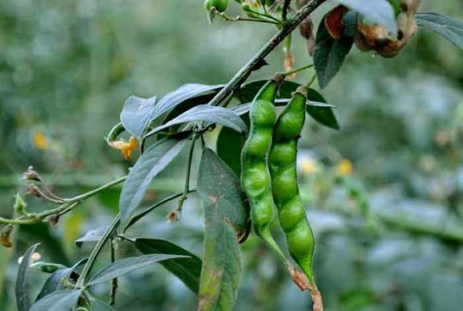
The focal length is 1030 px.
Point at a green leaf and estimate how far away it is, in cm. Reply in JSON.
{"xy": [207, 116], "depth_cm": 35.2}
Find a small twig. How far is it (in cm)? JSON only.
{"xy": [114, 279], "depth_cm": 38.8}
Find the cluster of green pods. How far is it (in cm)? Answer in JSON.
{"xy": [277, 172], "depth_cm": 36.9}
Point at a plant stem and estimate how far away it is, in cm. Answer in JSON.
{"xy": [188, 175], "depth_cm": 37.7}
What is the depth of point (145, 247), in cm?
40.6
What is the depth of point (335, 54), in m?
0.393
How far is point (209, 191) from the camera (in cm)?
35.0
